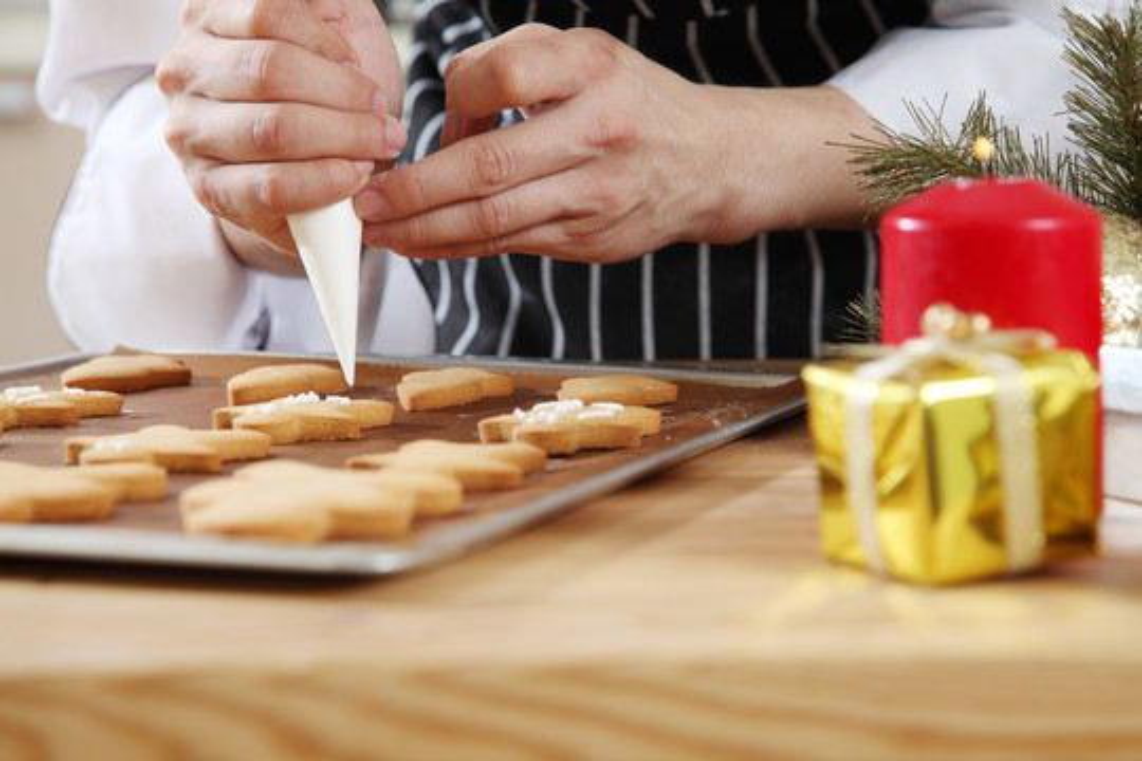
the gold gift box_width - 7.8 cm
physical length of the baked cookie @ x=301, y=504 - 8.3 cm
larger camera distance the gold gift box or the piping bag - the piping bag
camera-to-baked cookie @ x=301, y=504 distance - 65.0 cm
